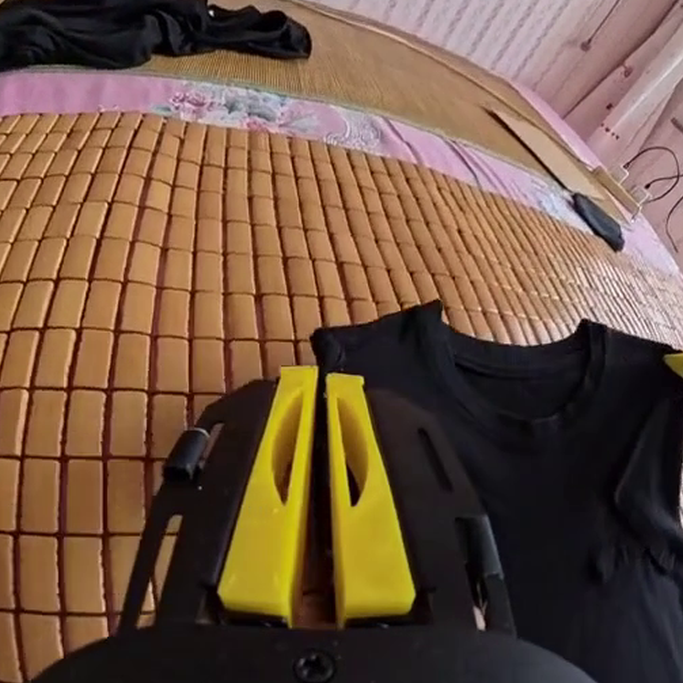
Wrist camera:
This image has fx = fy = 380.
> Range to point 269,353? Tell me briefly.
Maybe 0.259 metres.
> What's the camera depth reading for point 247,283? Answer in a sentence.
It's 0.285 metres away.
> Tell me the distance from the viewpoint to point 265,93. Tell me briefly.
0.483 metres from the camera.
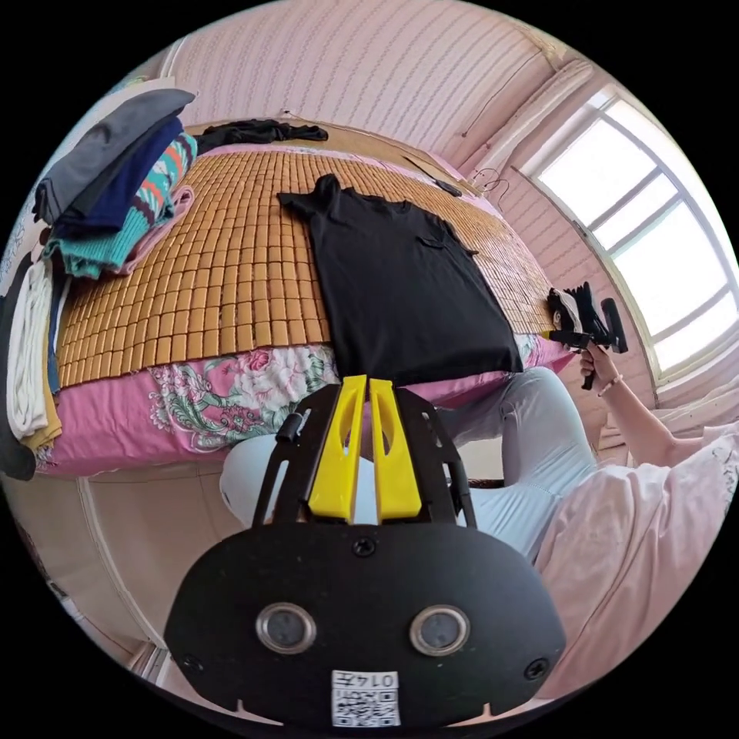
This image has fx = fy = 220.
> Range to point 439,205? Tell me briefly.
Maybe 0.702 metres.
> What's the camera depth reading for point 479,291? Answer in a sentence.
It's 0.519 metres away.
> Tell me the distance from the viewpoint to point 350,356. Tell me briefly.
0.316 metres from the camera.
